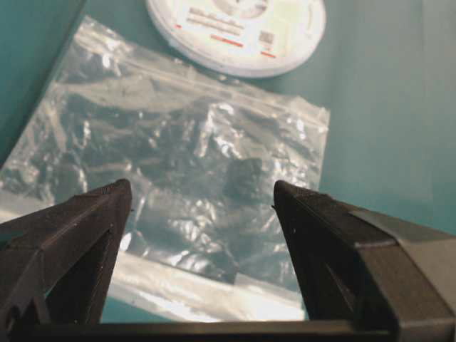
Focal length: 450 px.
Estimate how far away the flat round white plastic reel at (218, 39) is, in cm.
43.8
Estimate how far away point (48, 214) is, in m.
0.104
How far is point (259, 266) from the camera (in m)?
0.326
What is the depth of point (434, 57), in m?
0.482
